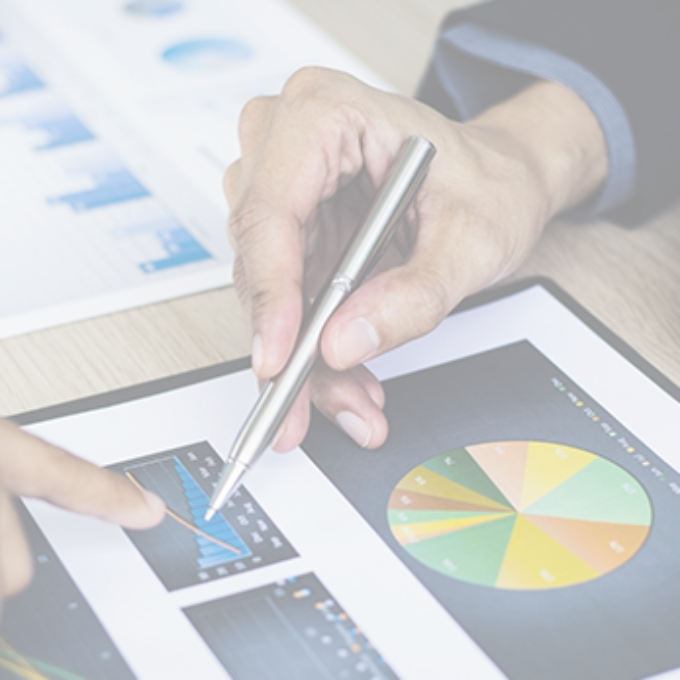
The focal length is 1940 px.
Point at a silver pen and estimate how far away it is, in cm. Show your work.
Pixel: (322, 314)
Edge pixels: (204, 518), (428, 142)
Size in the image = √((428 − 204)² + (518 − 142)²) = 438 px
Real size ≈ 13.9 cm
Depth = focal length × real size / size in the image = 1940 × 13.9 / 438 = 61.6 cm
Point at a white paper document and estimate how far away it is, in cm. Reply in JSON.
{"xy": [53, 122], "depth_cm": 82.6}
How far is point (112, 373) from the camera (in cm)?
66.7
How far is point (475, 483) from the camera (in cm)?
60.9
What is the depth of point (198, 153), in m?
0.806
